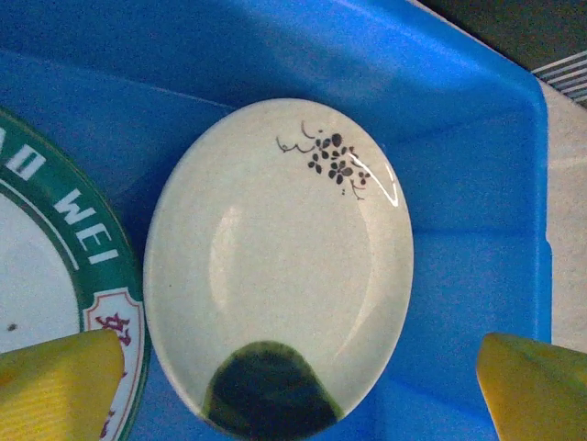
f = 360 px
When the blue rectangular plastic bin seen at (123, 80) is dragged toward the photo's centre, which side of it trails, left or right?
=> left
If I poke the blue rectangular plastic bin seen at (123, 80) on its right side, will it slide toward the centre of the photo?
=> no
